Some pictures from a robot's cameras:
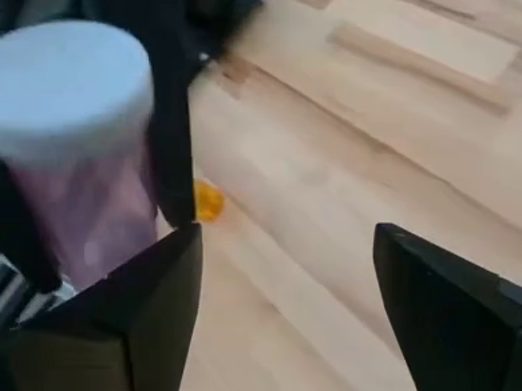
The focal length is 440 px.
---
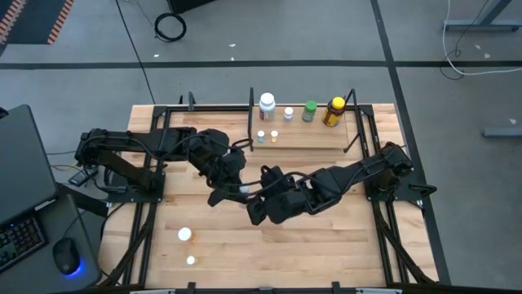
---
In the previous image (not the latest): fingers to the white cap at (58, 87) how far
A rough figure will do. Distance is 7 cm.
